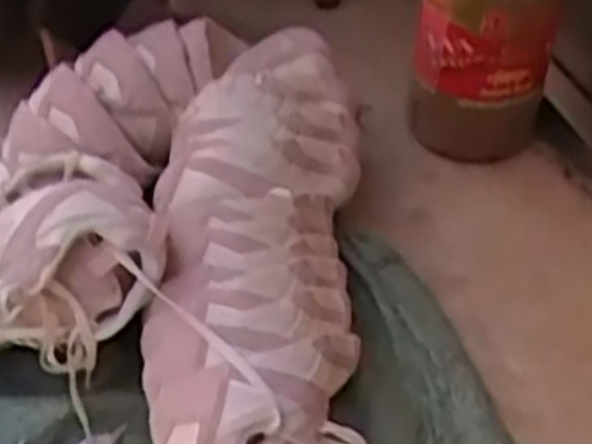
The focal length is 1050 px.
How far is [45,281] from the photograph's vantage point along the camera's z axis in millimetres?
830

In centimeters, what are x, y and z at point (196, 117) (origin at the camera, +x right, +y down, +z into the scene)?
(-9.8, -10.2, 104.0)

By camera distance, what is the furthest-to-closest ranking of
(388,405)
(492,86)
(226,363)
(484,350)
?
(492,86) > (484,350) > (388,405) > (226,363)

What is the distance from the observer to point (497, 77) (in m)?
1.161

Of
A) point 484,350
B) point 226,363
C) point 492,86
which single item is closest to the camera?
point 226,363

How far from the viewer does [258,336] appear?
84.6 cm

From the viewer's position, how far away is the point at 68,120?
1.000 meters

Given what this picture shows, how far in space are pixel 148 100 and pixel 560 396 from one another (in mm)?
500

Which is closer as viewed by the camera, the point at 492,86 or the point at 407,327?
the point at 407,327

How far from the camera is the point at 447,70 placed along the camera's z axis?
1.164 metres

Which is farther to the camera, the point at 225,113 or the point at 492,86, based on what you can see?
the point at 492,86

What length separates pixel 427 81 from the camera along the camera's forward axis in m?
1.189

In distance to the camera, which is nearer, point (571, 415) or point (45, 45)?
point (571, 415)

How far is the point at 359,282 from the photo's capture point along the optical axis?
1041mm

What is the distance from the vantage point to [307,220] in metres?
0.993

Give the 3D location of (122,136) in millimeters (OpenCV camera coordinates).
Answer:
(-165, -81, 1014)

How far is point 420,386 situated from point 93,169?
0.356 m

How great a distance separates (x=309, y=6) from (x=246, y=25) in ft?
0.326

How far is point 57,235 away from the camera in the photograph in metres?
0.823

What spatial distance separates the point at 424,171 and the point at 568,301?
0.229 m

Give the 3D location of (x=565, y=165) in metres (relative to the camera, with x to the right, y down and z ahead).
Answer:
(0.329, -0.069, 1.266)

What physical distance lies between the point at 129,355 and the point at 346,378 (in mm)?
192

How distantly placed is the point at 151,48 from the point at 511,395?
492mm
